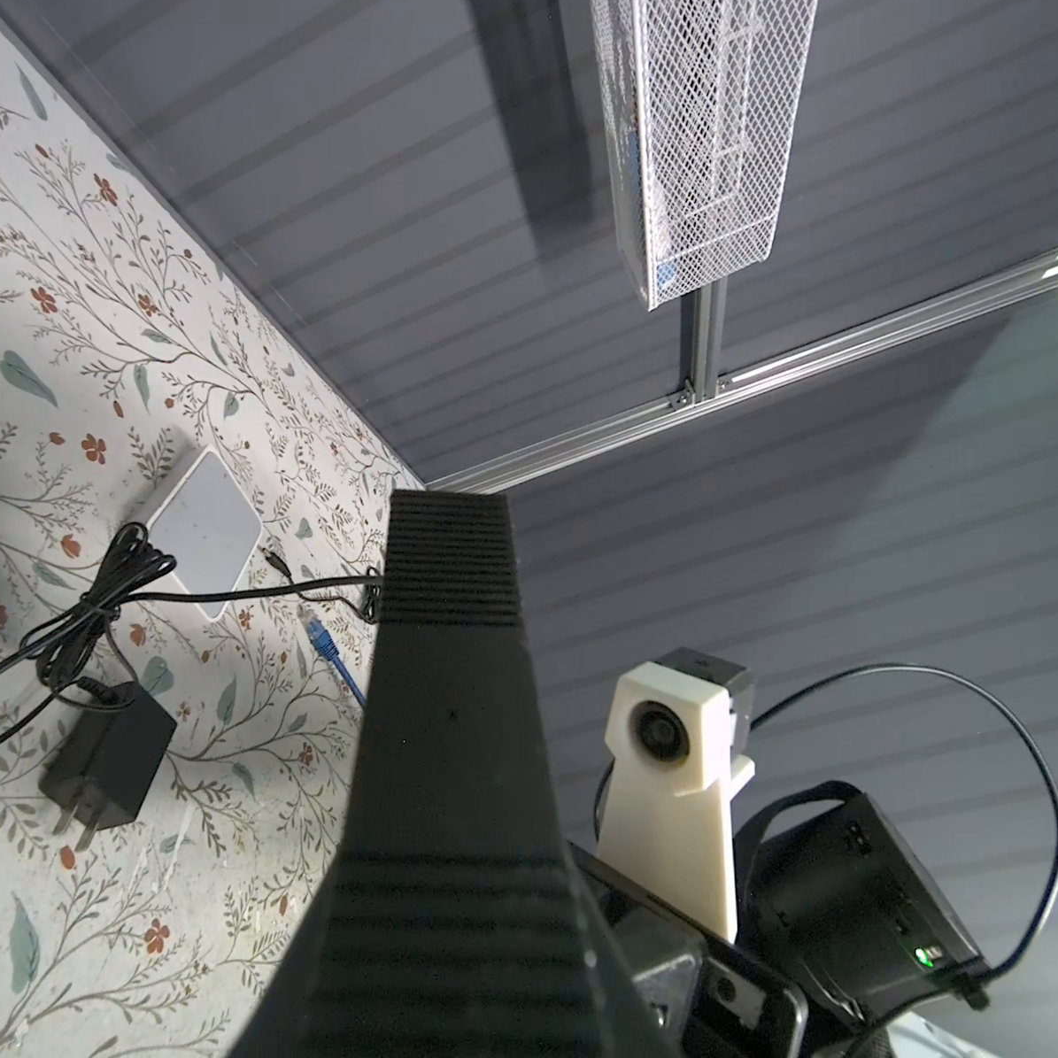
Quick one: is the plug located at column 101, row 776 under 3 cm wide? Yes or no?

No.

